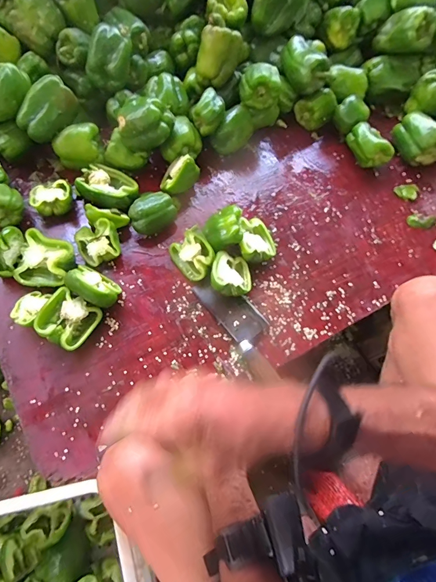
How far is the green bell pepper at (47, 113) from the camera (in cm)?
64.2
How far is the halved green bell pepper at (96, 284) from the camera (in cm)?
56.2
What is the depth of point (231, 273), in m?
0.556
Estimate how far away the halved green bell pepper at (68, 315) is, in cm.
54.0
